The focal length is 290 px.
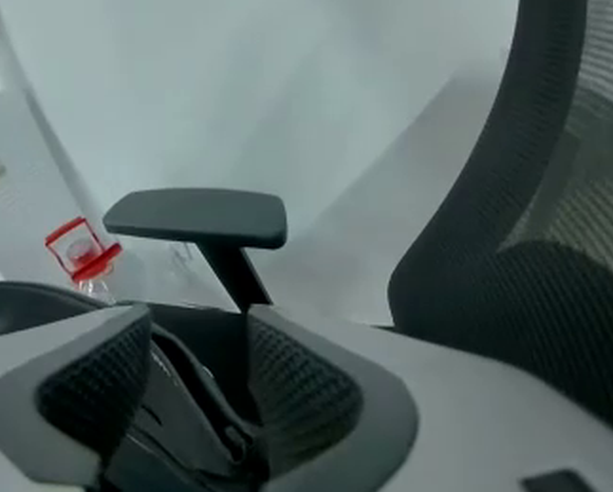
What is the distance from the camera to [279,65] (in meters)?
0.385

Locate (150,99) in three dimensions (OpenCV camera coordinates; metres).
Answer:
(-0.269, -0.261, 0.416)

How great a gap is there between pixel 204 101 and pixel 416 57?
0.346 metres

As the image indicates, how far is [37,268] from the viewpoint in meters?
0.483

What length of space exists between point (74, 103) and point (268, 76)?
1.384 ft

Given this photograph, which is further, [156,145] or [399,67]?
[156,145]

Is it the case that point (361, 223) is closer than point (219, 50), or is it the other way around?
point (219, 50)

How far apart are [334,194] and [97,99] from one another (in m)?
0.508

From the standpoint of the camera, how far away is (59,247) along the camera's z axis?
48.5 cm

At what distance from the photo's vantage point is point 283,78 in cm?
40.0

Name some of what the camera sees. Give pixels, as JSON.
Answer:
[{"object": "bag", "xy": [177, 454]}]

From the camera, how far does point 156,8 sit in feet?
1.002

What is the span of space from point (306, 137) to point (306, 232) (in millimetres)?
209

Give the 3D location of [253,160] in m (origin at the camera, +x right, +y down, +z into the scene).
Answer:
(-0.091, -0.153, 0.501)

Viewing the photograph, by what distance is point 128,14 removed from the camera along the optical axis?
304mm

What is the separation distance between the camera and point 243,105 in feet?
1.410

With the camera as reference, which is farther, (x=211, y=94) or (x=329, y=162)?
(x=329, y=162)

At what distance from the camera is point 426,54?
0.376 meters
